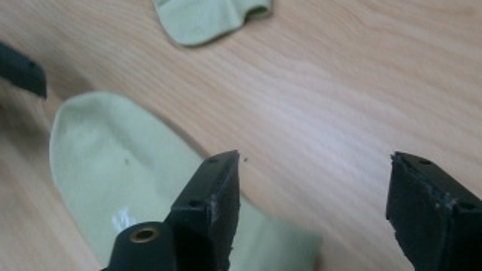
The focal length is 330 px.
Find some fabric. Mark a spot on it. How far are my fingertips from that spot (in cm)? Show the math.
Where the fingertips would meet: at (308, 181), depth ≈ 11.2 cm
Fabric: at (204, 9), depth ≈ 24.6 cm
Forward = object depth - fingertip depth = 24.6 - 11.2 = 13.4 cm
Right of the fingertips ≈ -6.8 cm
Down from the fingertips ≈ -12.3 cm
Total distance = √(forward² + right² + down²) = √(13.4² + (-6.8)² + (-12.3)²) = 19.4 cm
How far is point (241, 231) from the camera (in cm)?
16.6
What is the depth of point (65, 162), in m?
0.186
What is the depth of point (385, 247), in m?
0.152
